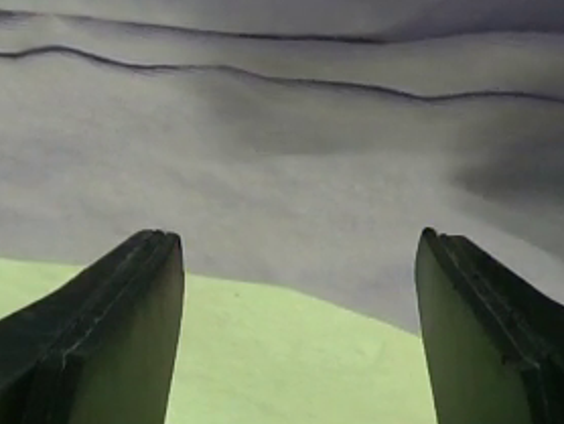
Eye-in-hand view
Measured from the camera, the spot at pixel column 506, row 220 is 156mm away.
From where the picture was taken, the spot at pixel column 222, row 293 is about 267mm away.
The estimated depth of the spot at pixel column 65, row 167 from the camera is 191mm.
The spot at pixel column 317, row 242 has a depth from the camera of 189mm.
